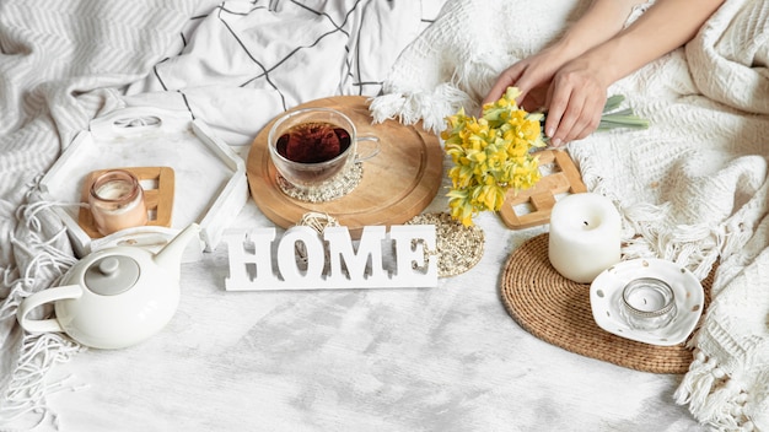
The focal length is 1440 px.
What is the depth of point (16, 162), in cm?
211.6
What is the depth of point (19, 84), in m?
2.218
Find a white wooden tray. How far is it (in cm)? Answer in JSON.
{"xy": [151, 149], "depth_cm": 218.9}
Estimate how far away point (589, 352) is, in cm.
191.8
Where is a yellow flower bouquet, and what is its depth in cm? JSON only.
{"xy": [505, 151], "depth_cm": 193.9}
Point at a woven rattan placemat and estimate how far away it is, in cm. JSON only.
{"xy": [574, 314], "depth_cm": 196.4}
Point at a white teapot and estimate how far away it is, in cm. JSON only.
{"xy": [114, 295], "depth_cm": 188.8}
